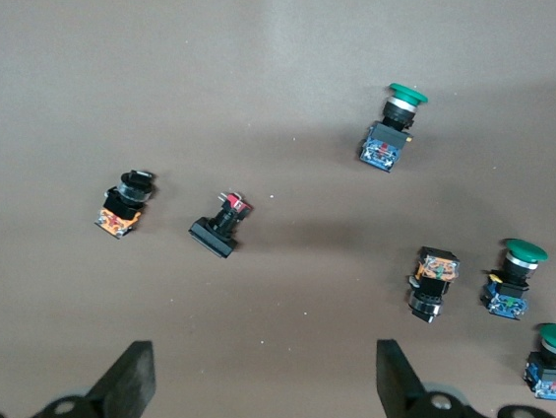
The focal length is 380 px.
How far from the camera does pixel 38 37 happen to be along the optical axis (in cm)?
40.8

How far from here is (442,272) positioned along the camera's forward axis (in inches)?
15.10

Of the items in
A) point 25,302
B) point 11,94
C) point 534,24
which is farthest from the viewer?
point 25,302

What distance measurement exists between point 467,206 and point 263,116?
0.232m

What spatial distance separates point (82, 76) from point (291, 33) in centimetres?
22.8

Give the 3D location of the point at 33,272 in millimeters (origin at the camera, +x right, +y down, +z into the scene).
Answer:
(-308, 80, 485)

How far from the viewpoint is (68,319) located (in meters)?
0.496

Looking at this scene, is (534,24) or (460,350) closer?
(534,24)

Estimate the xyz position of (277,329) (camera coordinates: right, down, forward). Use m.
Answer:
(-0.001, 0.146, 0.458)

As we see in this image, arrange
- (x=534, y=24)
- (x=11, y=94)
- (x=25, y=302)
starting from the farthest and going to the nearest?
(x=25, y=302)
(x=11, y=94)
(x=534, y=24)

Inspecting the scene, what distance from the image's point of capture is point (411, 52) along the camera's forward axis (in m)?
0.360

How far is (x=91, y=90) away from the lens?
41.4 centimetres

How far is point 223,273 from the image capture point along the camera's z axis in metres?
0.448

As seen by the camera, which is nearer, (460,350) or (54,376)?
(460,350)

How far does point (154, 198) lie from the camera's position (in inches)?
17.16

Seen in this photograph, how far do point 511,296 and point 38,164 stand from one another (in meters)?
0.537

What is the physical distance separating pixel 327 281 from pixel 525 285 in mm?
205

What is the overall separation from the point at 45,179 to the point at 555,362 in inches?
23.62

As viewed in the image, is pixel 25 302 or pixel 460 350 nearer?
pixel 460 350

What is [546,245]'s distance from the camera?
0.388 m

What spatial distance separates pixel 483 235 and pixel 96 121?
1.427ft

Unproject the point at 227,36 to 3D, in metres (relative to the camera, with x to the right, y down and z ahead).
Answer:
(-0.050, -0.171, 0.381)

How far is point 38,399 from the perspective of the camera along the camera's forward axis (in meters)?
0.540
